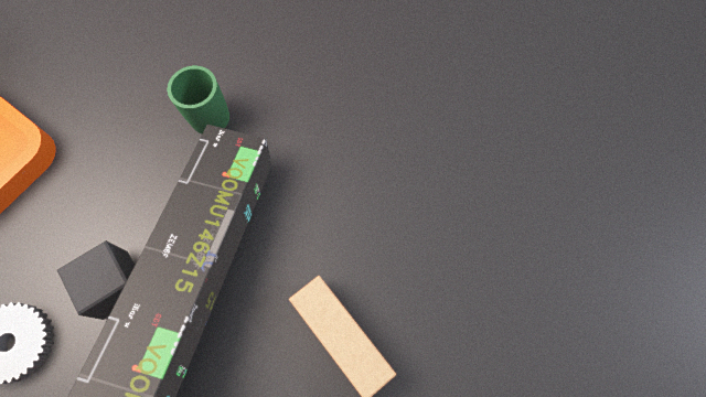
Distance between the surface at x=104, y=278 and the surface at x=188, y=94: 13.3 centimeters
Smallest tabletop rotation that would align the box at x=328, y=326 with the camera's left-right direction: 51 deg
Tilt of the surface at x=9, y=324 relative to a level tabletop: 0 deg
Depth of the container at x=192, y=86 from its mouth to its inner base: 3.8 centimeters
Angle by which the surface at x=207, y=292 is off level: 90 deg
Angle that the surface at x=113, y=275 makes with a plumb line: 89 deg
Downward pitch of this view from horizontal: 71 deg
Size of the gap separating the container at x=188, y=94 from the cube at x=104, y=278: 9.2 centimeters
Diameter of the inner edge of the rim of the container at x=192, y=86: 2.7 centimeters
